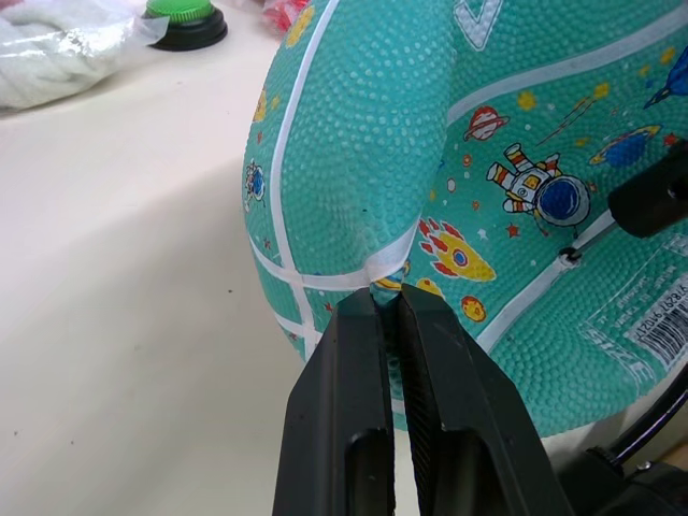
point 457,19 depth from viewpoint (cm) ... 12.0
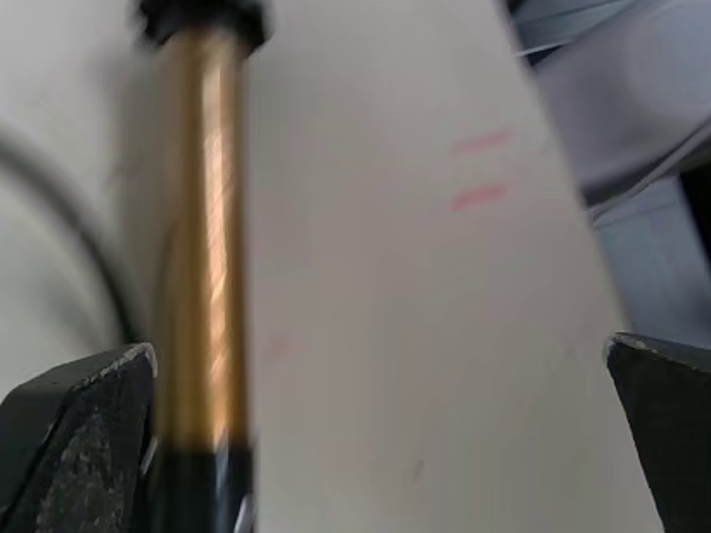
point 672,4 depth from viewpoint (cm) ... 38.0
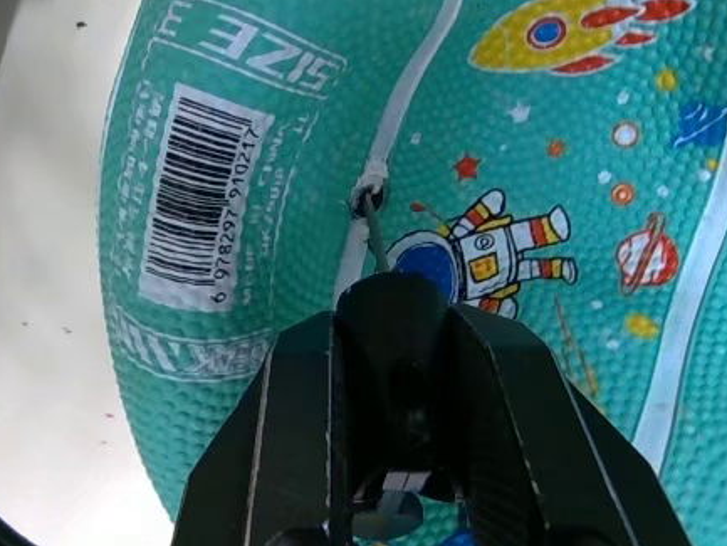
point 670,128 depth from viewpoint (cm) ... 11.4
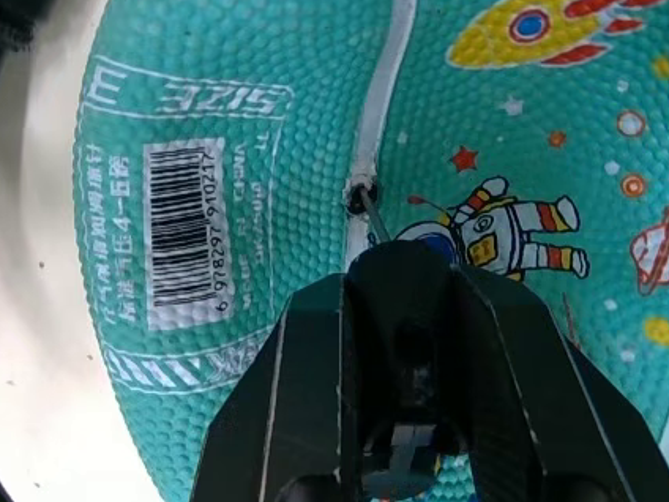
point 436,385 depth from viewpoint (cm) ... 8.2
